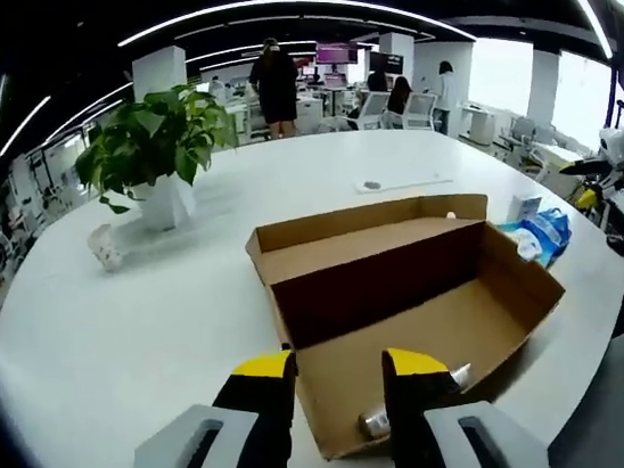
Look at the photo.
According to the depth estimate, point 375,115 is 2.4 m from the camera.
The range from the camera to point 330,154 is 0.8 m.
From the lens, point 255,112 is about 2.8 m away.
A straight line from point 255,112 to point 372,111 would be 1.5 m long.
